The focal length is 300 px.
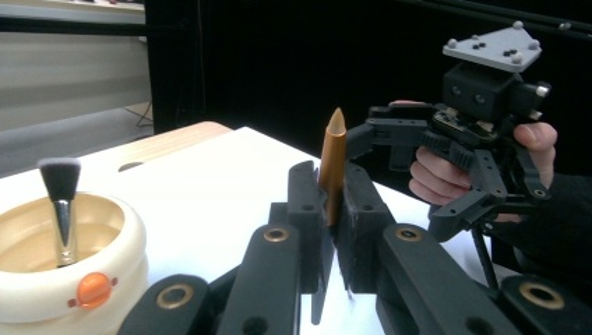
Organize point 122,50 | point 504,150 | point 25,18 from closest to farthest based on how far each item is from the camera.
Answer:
point 504,150, point 25,18, point 122,50

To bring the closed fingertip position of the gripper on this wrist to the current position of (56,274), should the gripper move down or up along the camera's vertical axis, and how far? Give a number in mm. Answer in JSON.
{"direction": "down", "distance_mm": 53}

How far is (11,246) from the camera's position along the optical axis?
20.6cm

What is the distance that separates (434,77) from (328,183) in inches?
42.81

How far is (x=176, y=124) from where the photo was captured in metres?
1.491

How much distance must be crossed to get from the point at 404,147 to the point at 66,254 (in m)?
0.272

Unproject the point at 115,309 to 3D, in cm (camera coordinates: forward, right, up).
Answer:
(20.2, -12.2, -9.6)

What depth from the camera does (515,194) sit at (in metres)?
0.203

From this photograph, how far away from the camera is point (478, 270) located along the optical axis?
1.287ft

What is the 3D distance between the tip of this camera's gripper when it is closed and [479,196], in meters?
0.123

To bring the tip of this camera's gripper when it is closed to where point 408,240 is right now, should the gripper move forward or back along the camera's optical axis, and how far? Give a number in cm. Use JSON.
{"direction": "back", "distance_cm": 4.6}

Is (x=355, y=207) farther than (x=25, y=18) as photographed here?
No

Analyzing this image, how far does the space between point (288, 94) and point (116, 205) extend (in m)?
1.156

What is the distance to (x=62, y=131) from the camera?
5.167 ft

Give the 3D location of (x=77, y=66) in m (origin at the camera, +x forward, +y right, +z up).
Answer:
(1.346, -0.983, 0.454)

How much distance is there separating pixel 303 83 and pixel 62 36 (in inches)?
40.45

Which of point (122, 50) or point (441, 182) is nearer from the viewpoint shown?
point (441, 182)

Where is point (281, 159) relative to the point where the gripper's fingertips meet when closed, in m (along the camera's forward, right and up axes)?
(0.444, -0.038, 0.022)

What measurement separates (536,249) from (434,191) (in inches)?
6.30

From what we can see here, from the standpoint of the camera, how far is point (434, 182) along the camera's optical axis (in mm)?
263

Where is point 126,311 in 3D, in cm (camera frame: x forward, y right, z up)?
(21.5, -12.2, -10.3)

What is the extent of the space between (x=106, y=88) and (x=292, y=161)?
4.568 ft

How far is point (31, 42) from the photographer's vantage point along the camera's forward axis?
117.4cm

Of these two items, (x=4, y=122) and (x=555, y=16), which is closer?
(x=555, y=16)

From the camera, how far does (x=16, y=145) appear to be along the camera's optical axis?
140.8 cm

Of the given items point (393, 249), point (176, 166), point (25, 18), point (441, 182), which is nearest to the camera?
point (393, 249)

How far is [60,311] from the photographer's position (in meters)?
0.171
